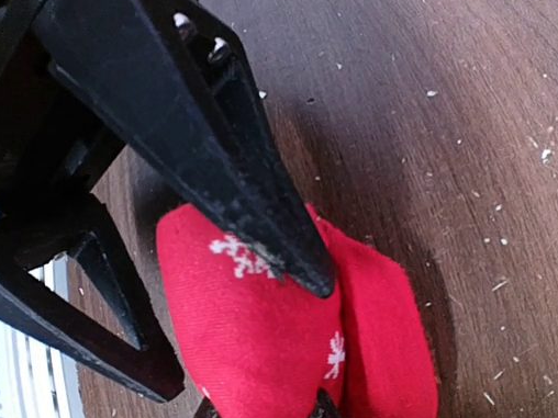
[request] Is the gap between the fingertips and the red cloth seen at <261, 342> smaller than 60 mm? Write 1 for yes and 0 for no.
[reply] 1
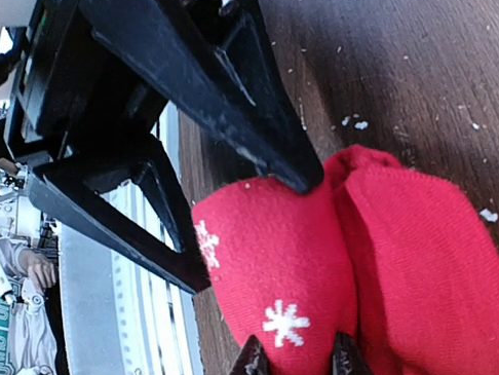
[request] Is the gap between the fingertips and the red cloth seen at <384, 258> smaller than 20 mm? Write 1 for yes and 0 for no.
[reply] 0
